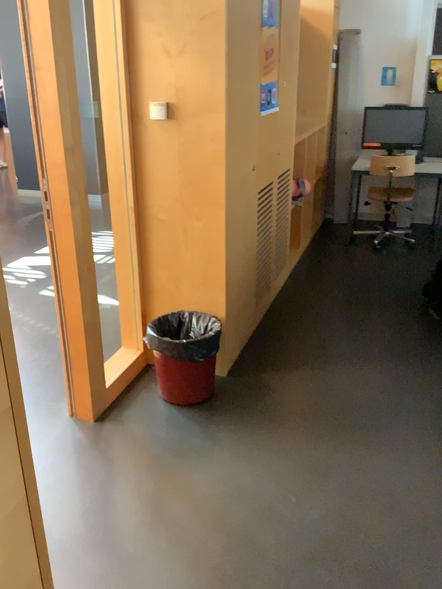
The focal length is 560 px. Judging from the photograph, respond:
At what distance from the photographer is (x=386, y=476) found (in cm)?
227

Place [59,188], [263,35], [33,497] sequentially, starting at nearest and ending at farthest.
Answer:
[33,497] → [59,188] → [263,35]

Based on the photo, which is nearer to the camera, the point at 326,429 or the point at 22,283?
the point at 326,429

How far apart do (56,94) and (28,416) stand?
146 centimetres

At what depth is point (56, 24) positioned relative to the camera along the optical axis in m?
2.03

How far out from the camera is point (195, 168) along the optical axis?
2681 millimetres

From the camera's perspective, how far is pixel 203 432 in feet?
8.40

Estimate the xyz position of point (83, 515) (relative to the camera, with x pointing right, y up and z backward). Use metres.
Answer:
(-0.51, -0.82, -2.07)

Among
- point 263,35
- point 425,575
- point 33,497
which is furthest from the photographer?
point 263,35

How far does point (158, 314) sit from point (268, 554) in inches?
56.7

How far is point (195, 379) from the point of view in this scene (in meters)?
2.74

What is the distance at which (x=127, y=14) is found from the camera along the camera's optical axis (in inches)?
97.6

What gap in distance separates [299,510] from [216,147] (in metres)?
1.62

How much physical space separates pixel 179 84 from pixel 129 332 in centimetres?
135

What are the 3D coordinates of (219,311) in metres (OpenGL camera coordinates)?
(-0.01, -0.09, -2.90)

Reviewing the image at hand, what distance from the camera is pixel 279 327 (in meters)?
3.61

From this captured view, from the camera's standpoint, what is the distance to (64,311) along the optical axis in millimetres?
2480

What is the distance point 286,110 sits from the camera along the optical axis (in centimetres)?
360

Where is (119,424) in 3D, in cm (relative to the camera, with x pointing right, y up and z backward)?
(-48, -61, -261)

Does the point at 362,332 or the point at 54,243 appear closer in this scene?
the point at 54,243

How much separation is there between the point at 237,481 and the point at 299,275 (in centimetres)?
251

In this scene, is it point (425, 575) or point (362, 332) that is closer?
point (425, 575)

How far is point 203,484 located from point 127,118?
171 centimetres
